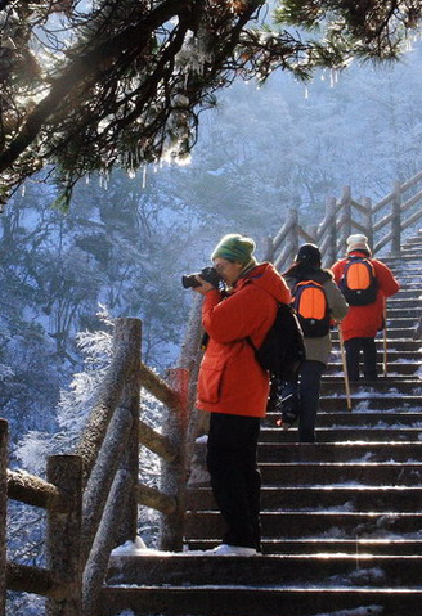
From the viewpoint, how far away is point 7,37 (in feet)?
11.6

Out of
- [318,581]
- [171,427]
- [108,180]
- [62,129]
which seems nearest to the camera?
[62,129]

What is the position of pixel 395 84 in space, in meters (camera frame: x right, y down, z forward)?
(12.26, -14.91, 72.08)

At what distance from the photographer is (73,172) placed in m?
3.97

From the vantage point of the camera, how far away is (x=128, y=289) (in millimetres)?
48702

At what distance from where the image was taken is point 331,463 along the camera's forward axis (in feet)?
23.9

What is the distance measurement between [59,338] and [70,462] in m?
39.0

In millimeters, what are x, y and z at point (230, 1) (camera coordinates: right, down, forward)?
(78, -1196, 4187)

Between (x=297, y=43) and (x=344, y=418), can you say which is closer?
(x=297, y=43)

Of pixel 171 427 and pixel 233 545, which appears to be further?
pixel 171 427

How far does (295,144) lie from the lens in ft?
226

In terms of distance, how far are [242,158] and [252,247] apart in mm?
61099

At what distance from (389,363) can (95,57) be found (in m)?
9.01

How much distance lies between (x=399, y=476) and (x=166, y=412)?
1.61 metres

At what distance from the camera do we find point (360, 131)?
70063 mm

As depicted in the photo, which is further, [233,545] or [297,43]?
[233,545]

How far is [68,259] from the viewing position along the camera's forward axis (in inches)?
1815

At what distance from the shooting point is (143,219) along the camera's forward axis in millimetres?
53659

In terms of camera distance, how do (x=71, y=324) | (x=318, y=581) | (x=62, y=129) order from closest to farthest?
(x=62, y=129)
(x=318, y=581)
(x=71, y=324)

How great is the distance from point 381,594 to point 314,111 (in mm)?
68575

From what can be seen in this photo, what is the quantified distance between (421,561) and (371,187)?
63.6 metres

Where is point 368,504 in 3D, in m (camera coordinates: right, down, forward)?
(0.96, 1.20, 6.64)

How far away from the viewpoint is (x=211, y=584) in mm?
5397
